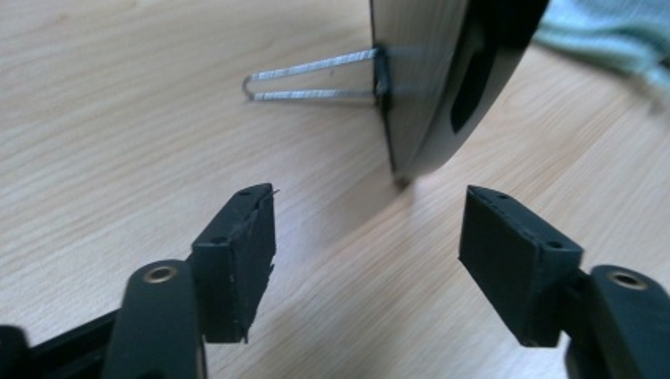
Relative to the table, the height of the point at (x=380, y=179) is zero millimetres.
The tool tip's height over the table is twenty-eight millimetres.
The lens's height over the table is one hundred twenty-two millimetres.
